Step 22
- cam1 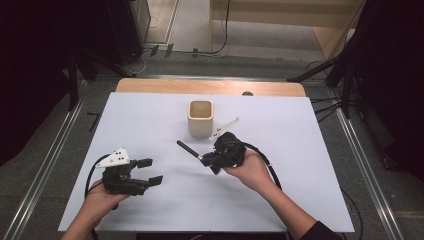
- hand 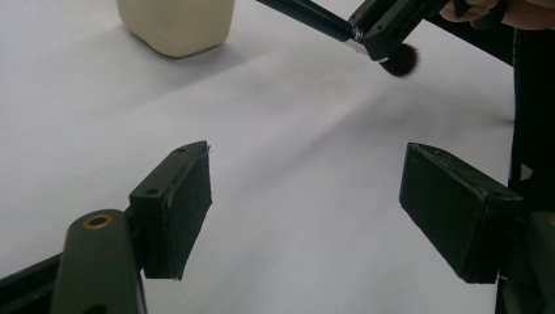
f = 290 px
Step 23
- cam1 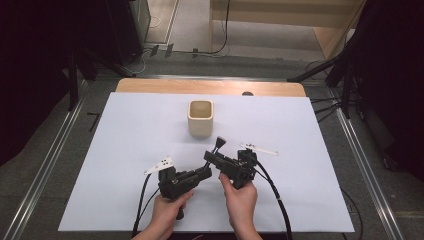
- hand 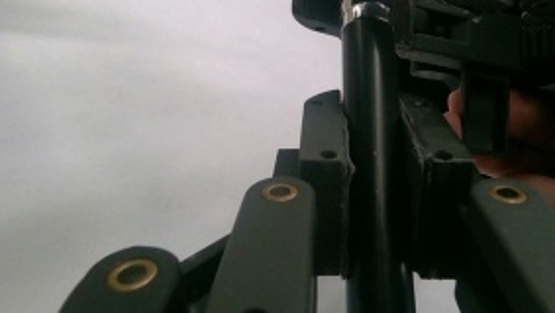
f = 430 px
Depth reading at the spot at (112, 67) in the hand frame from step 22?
22.8 cm
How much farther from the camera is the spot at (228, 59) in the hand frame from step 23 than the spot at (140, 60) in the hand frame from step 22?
4.4 cm
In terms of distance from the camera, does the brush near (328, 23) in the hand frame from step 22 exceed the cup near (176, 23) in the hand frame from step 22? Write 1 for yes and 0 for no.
0
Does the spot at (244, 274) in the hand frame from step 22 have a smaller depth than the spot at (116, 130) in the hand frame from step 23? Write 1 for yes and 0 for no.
1
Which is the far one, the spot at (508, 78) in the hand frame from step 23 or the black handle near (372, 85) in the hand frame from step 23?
the spot at (508, 78) in the hand frame from step 23
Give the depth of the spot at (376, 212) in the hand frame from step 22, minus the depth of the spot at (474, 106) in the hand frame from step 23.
6.6 cm
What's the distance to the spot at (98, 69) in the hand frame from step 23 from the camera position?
19.8 cm
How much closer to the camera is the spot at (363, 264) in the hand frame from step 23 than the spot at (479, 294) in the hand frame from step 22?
11.2 cm
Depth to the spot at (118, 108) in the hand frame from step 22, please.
20.4 cm
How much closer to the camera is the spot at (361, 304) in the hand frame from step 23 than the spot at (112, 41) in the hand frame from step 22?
17.0 cm
